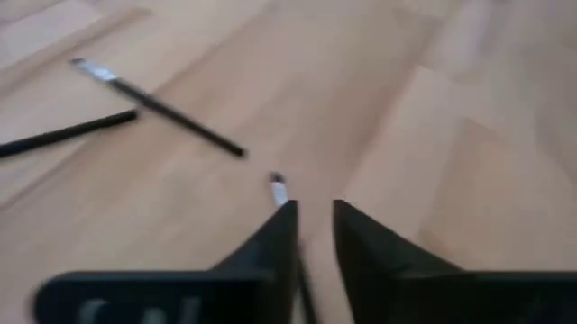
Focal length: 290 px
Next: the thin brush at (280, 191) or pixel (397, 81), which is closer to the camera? The thin brush at (280, 191)
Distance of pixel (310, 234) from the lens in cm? 15.0 cm
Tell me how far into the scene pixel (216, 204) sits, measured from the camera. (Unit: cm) 15.3 cm
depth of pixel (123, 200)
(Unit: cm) 14.9 cm
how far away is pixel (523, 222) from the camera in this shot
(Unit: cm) 16.6 cm
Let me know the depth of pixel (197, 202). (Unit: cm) 15.3 cm
